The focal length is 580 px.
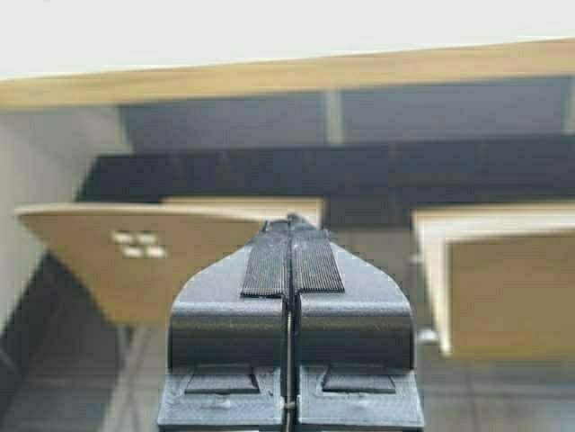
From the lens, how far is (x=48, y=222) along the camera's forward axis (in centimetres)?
87.0

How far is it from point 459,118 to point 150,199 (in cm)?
105.4

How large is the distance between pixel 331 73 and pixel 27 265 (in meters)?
0.93

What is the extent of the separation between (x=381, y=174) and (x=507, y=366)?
0.74 metres

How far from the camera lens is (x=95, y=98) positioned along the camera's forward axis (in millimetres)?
1287

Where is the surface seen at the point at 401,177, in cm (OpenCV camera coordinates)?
(28.1, -7.4, 188.5)

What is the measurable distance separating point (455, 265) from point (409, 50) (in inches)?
24.90

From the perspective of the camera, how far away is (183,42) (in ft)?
4.48

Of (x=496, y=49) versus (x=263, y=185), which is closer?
(x=496, y=49)

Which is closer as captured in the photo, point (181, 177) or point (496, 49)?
point (496, 49)

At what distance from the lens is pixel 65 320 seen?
1.61m

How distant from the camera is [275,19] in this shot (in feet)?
4.59

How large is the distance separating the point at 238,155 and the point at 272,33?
59.9 centimetres

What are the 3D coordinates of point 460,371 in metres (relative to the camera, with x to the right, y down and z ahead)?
(0.346, 0.403, 1.375)

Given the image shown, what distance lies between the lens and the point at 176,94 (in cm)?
128.3

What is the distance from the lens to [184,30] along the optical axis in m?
1.41

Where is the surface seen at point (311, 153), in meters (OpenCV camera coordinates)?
(-0.008, -0.150, 1.860)

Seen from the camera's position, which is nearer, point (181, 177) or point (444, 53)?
point (444, 53)

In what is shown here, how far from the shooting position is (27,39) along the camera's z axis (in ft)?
4.79

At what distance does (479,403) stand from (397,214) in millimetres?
656

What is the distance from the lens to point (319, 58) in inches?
49.31
